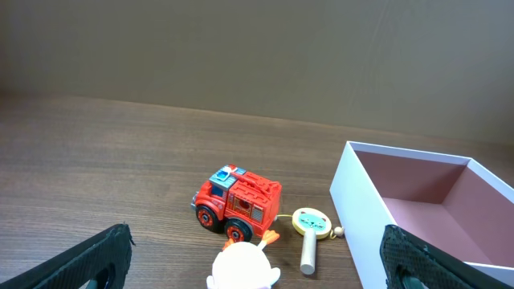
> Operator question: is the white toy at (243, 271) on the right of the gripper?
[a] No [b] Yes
[a] No
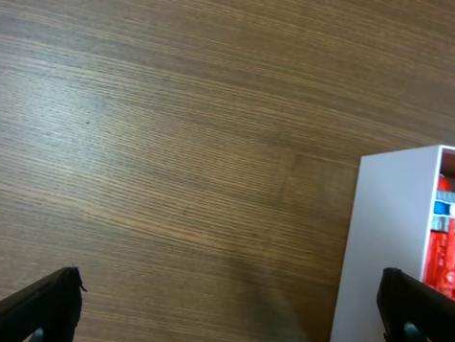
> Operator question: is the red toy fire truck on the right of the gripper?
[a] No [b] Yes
[b] Yes
